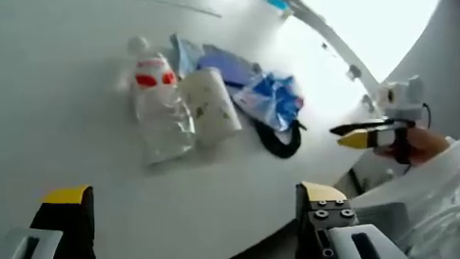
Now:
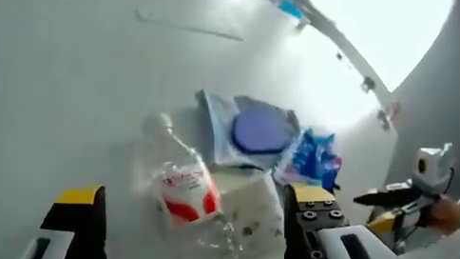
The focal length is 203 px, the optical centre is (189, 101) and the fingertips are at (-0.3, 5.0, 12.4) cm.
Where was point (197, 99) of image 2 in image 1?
[171, 42]
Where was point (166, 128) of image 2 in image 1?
[144, 46]
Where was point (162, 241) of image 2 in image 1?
[132, 123]
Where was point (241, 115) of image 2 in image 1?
[207, 57]
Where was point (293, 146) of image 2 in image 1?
[253, 83]
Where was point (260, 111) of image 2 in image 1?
[226, 58]
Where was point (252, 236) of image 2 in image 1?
[203, 116]
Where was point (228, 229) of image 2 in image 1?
[182, 104]
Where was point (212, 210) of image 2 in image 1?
[169, 83]
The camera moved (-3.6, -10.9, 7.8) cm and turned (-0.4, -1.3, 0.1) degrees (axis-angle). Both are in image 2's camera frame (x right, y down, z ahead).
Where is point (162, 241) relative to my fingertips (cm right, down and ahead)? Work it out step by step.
In image 1: (132, 123)
Lens distortion: too large to triangulate
Depth by eye ≈ 16.2 cm
Right of the camera ≈ -2.6 cm
Down from the camera ≈ 13.6 cm
Offset = (right, down, depth) − fingertips = (-2.6, 13.6, 16.2) − (-0.3, 5.0, 12.4) = (-2.3, 8.6, 3.8) cm
Between the fingers? no
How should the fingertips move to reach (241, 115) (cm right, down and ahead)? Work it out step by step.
In image 1: (207, 57)
Lens distortion: small
With the camera's turn undone = (207, 57) rotated by (0.4, 1.3, -0.1) degrees = (212, 55)
Disparity in y = 55 − 115 = -60 px
Pixels from centre = 55 − 101 = -46 px
Depth = (focal length × move down − pixels from centre × move ahead) / disparity = (203 × (-10.9) − (-46) × 7.8) / (-60) = (-2212.7 − (-358.8)) / (-60) = -1853.9 / (-60) = 30.9 cm
Right of the camera ≈ 8.2 cm
Down from the camera ≈ 2.2 cm
Offset = (right, down, depth) − fingertips = (8.2, 2.2, 30.9) − (-0.3, 5.0, 12.4) = (8.5, -2.8, 18.5) cm
Between the fingers? no
